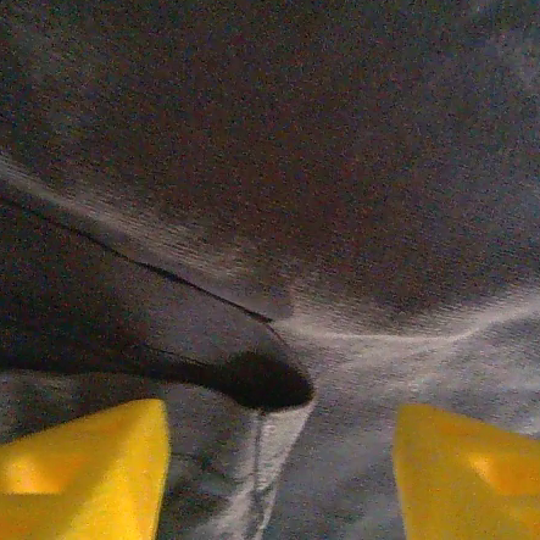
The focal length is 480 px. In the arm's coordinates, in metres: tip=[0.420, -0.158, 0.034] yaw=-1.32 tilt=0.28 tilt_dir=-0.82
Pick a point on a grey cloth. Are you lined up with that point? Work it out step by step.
Grey cloth: at (393, 155)
Going straight down, the gripper lands at: (259, 374)
Gap right in the image ≈ 0.029 m
Gap up in the image ≈ 0.049 m
Image right, in the arm's axes = (cos(yaw), sin(yaw)) = (cos(-1.32), sin(-1.32)) = (0.248, -0.969)
Image up, in the arm's axes = (-sin(yaw), cos(yaw)) = (0.969, 0.248)
Move = gap right × image right + gap up × image up = 0.029 × (0.248, -0.969) + 0.049 × (0.969, 0.248) = (0.055, -0.016) m
New position = tip + move = (0.420, -0.158) + (0.055, -0.016) = (0.475, -0.174) m
Length of the move = √(0.055² + (-0.016)²) = 0.057 m
Lined up (within 0.02 m)? 0.057 ≥ 0.02, so no
